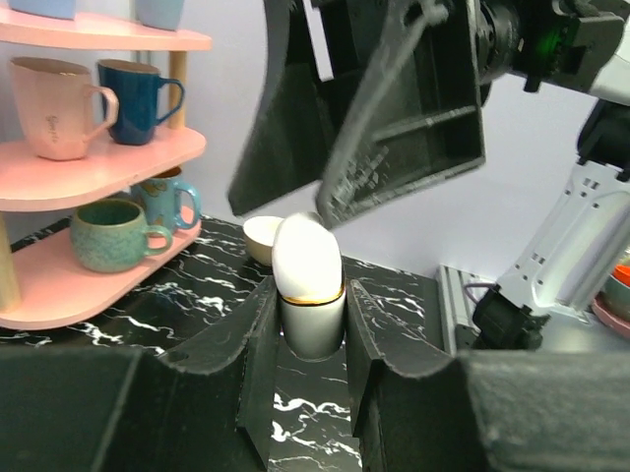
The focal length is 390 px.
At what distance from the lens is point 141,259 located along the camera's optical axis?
0.594 metres

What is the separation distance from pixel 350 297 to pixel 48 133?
0.503 metres

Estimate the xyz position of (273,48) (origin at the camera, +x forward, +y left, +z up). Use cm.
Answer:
(19.6, 2.2, 9.8)

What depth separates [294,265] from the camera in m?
0.122

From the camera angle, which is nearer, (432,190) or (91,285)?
(91,285)

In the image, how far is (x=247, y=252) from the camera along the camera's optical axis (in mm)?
758

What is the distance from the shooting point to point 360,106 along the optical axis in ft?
0.454

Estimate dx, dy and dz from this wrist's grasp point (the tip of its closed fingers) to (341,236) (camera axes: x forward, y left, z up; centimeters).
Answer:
(73.8, -5.9, 2.6)

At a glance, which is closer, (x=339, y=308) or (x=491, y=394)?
(x=491, y=394)

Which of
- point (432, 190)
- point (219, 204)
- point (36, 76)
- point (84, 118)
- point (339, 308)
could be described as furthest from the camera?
point (219, 204)

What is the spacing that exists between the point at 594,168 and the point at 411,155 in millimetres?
401

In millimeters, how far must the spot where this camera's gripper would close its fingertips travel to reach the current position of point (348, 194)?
40

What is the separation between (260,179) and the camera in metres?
0.184

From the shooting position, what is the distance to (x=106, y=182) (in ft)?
1.548

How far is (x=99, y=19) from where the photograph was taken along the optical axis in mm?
517

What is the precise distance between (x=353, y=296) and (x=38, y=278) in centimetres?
57.6

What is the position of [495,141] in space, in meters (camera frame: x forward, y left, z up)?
(0.746, -0.350, 0.193)

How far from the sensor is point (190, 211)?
733mm

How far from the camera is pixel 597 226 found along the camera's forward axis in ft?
1.466

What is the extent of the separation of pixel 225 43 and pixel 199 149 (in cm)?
24.6

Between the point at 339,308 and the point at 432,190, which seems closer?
the point at 339,308

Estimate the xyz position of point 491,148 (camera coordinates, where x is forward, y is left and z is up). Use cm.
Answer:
(75.3, -34.6, 17.9)

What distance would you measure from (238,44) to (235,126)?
15.7 centimetres

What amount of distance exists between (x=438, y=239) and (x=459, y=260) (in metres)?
0.072

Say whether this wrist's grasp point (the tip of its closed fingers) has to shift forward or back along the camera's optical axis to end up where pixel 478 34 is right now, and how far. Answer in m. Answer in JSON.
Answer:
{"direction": "forward", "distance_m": 0.043}

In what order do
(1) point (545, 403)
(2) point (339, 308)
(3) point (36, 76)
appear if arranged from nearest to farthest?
(1) point (545, 403)
(2) point (339, 308)
(3) point (36, 76)

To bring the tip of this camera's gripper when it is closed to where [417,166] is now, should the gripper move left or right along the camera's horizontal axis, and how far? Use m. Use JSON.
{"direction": "right", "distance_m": 0.044}
